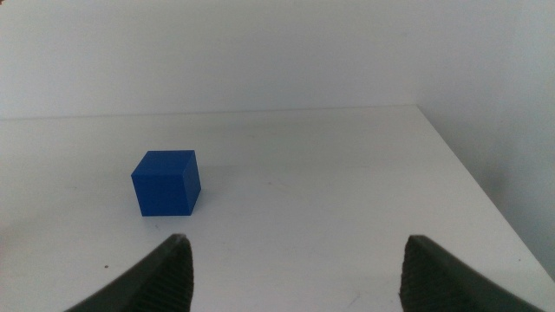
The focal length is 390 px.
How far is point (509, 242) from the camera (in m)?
0.362
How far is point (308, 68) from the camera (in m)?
0.618
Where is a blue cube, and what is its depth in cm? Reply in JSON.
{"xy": [165, 176], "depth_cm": 38.7}
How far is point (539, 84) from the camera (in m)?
0.540
